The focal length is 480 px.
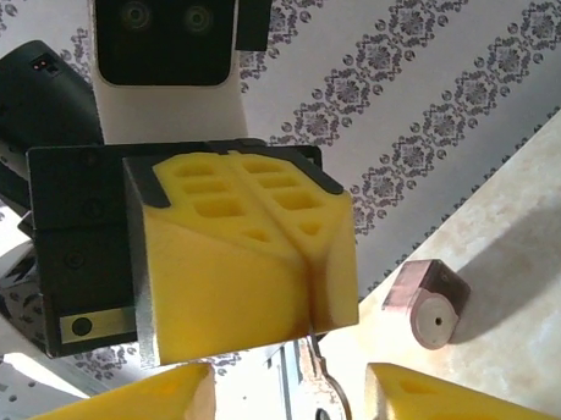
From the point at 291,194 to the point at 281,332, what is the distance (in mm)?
36

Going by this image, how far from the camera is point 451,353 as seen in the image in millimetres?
472

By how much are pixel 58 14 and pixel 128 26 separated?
20.73 inches

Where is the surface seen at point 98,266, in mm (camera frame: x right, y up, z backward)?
(-57, -18, -151)

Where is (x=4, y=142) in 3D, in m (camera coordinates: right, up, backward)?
(-0.114, 0.028, -0.199)

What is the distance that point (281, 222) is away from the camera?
0.328 ft

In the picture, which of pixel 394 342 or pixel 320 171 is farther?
pixel 394 342

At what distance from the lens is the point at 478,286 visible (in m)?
0.51

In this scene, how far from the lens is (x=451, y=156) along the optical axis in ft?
2.22

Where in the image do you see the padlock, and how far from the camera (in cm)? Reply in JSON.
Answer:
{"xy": [429, 303], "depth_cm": 47.5}

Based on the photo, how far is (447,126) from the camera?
0.66 metres

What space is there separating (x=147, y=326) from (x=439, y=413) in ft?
0.22

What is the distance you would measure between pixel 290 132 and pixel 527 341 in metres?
0.38

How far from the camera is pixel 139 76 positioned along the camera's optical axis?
0.15 meters

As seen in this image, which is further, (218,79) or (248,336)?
(218,79)

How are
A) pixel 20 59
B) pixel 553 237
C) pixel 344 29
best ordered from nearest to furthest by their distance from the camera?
1. pixel 20 59
2. pixel 553 237
3. pixel 344 29

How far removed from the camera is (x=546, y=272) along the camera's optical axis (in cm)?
44.3

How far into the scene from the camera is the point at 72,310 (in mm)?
152
